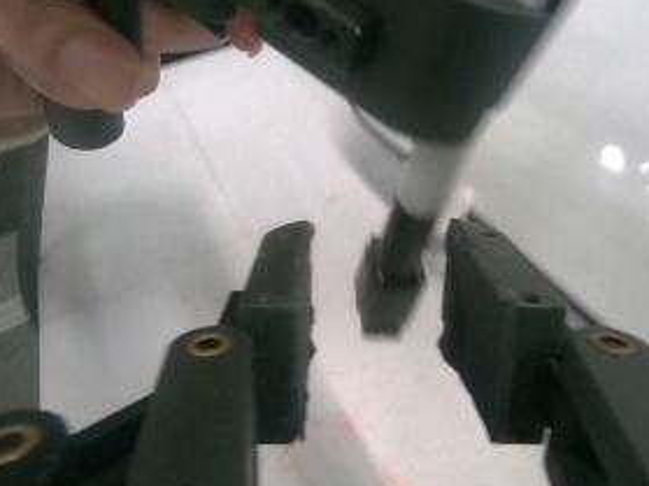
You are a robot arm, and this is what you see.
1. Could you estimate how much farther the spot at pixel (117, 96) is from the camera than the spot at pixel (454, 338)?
3.1 centimetres.
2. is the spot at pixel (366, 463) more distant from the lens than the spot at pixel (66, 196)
No.
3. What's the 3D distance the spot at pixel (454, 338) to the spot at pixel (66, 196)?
29.7 centimetres.
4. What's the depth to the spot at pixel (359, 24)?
7.5 centimetres.
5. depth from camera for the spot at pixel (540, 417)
7.6 centimetres.
